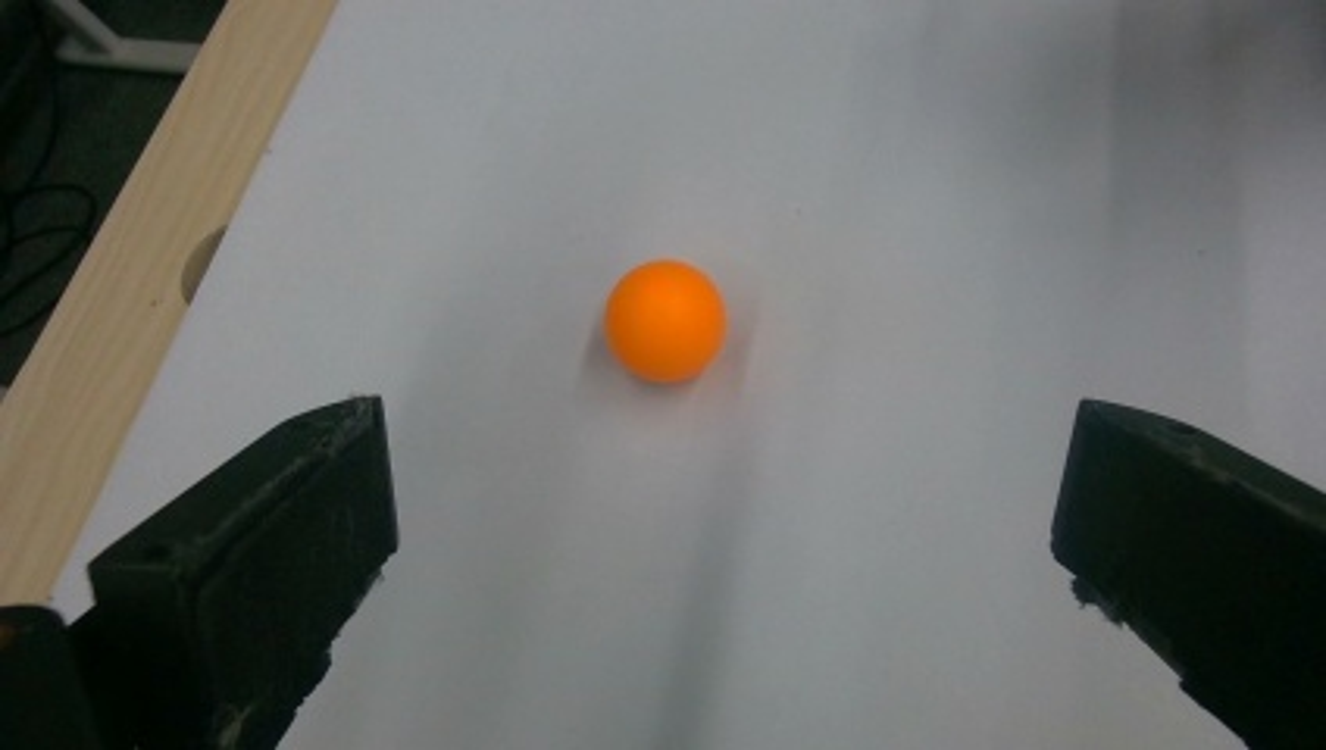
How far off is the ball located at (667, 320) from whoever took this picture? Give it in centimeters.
21.3 centimeters
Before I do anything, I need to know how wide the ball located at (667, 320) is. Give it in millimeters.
39 millimeters
